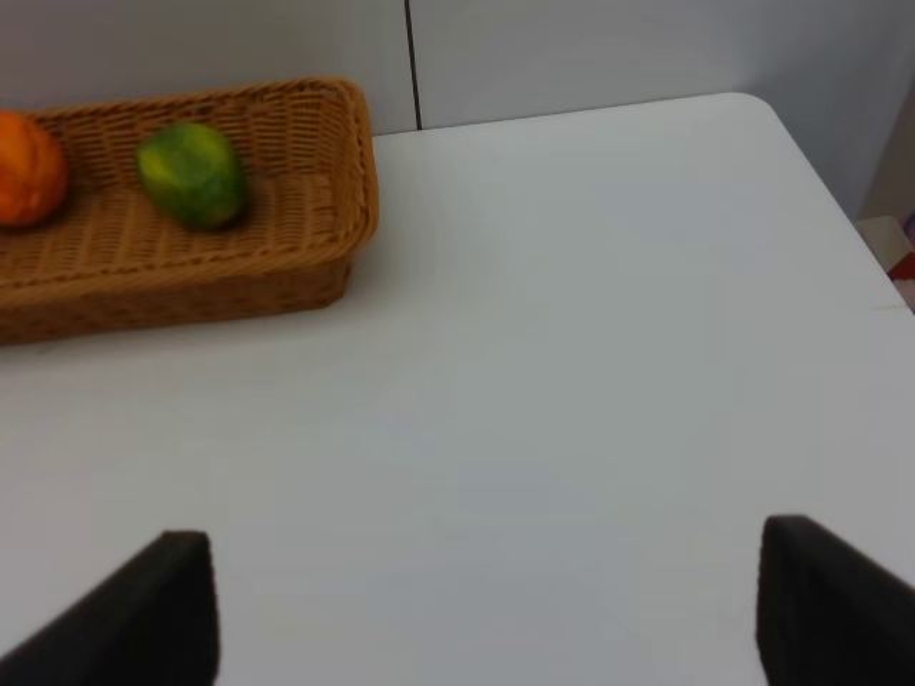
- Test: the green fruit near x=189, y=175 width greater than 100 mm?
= no
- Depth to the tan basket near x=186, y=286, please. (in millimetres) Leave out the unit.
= 480
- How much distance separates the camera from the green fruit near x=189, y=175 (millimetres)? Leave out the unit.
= 548
